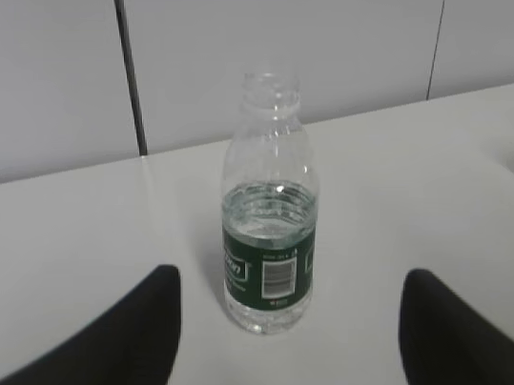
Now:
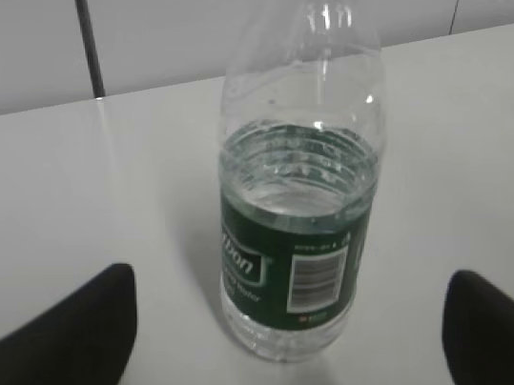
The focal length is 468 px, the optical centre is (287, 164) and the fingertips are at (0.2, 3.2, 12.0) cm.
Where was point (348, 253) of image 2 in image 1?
[297, 261]
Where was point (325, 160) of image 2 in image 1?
[281, 205]
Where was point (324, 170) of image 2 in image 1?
[281, 210]
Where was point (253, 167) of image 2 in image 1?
[240, 211]
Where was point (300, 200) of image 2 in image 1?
[266, 229]
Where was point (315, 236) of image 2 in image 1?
[274, 250]
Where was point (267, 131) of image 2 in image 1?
[247, 190]
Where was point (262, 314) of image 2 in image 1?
[247, 299]
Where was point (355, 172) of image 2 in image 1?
[300, 210]
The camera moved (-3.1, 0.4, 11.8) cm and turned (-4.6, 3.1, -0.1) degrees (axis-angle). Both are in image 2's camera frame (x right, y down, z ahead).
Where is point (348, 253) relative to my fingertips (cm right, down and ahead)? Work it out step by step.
In image 1: (297, 261)
Lens distortion: small
Without the rotation = (297, 261) rotated by (4.6, -3.1, 0.1) degrees = (272, 222)
Disparity in x = 272 − 348 = -76 px
Pixels from centre = 272 − 287 = -15 px
Depth = (focal length × move right − pixels from centre × move ahead) / disparity = (468 × (-3.1) − (-15) × 11.8) / (-76) = (-1450.8 − (-177)) / (-76) = -1273.8 / (-76) = 16.8 cm
Right of the camera = (x − centre x) × depth / focal length = (348 − 287) × 16.8 / 468 = 2.2 cm
Down from the camera = (y − centre y) × depth / focal length = (253 − 164) × 16.8 / 468 = 3.2 cm
From the fingertips = (right, down, depth) − fingertips = (2.2, 3.2, 16.8) − (0.2, 3.2, 12.0) = (2.0, 0.0, 4.8) cm
Between the fingers? no
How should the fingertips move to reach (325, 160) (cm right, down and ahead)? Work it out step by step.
In image 1: (281, 205)
Lens distortion: small
Without the rotation = (281, 205) rotated by (4.6, -3.1, 0.1) degrees = (256, 167)
Disparity in x = 256 − 325 = -69 px
Pixels from centre = 256 − 287 = -31 px
Depth = (focal length × move right − pixels from centre × move ahead) / disparity = (468 × (-3.1) − (-31) × 11.8) / (-69) = (-1450.8 − (-365.8)) / (-69) = -1085 / (-69) = 15.7 cm
Right of the camera = (x − centre x) × depth / focal length = (325 − 287) × 15.7 / 468 = 1.3 cm
Down from the camera = (y − centre y) × depth / focal length = (160 − 164) × 15.7 / 468 = -0.1 cm
From the fingertips = (right, down, depth) − fingertips = (1.3, -0.1, 15.7) − (0.2, 3.2, 12.0) = (1.1, -3.3, 3.7) cm
Between the fingers? no
